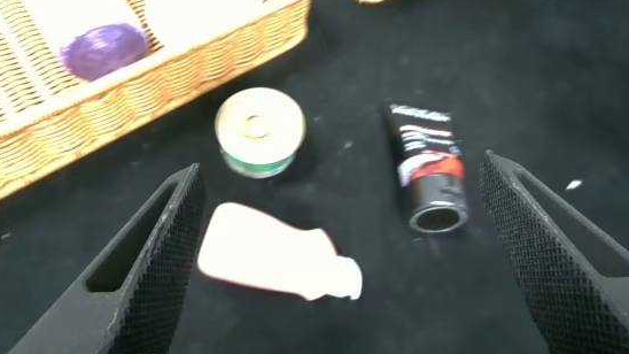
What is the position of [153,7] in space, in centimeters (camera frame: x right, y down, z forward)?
(-14.2, -14.9, 32.6)

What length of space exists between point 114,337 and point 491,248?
317mm

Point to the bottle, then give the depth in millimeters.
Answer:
[273,264], 252 millimeters

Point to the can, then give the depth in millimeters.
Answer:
[258,130], 283 millimeters

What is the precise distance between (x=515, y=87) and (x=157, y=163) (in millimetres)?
364

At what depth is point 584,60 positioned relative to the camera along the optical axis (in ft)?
1.414

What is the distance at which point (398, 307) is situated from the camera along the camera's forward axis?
28.3cm

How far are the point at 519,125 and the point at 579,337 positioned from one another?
353mm

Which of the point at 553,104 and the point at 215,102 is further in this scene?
the point at 553,104

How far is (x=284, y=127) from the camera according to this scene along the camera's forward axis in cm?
28.7

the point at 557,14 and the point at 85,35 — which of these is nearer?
the point at 85,35

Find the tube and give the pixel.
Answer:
[427,166]

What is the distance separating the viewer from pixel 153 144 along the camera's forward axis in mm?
302

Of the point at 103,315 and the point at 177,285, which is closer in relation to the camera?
the point at 103,315

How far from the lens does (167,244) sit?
89 mm

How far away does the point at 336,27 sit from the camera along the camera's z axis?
0.384m

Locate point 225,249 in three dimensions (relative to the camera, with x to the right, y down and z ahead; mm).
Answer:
(-60, 49, 248)

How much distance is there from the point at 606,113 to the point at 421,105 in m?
0.218

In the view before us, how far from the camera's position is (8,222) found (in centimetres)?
26.0

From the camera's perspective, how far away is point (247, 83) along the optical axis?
33.9 centimetres
